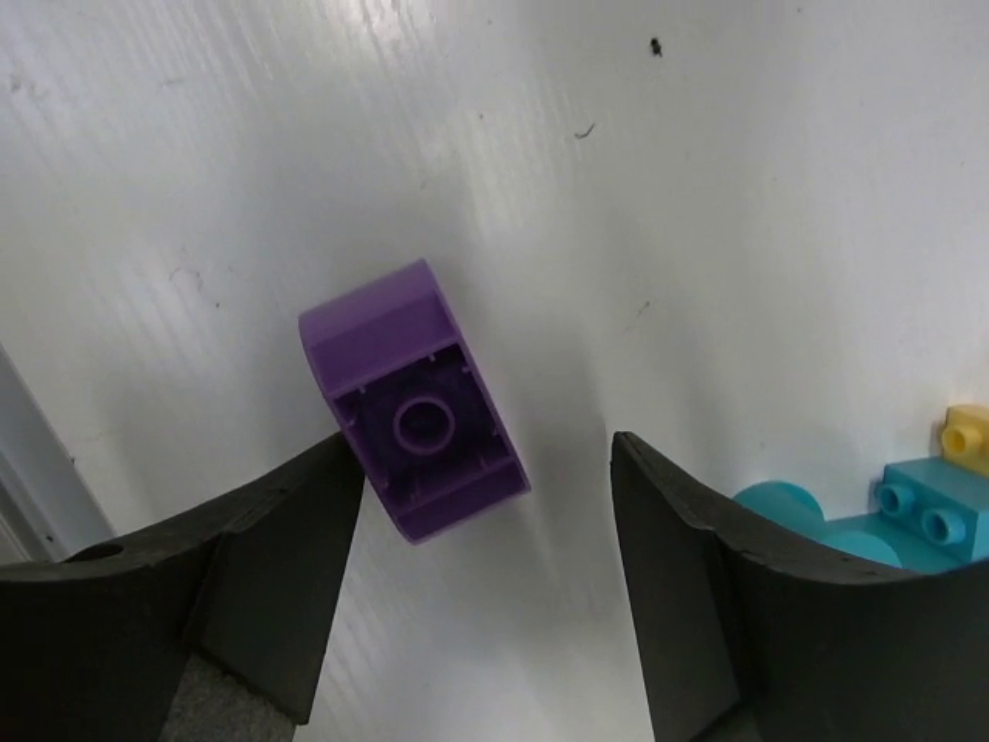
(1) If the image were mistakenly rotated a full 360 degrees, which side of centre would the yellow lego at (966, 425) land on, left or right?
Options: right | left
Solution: right
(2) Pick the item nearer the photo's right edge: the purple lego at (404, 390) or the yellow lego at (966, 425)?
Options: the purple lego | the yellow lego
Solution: the yellow lego
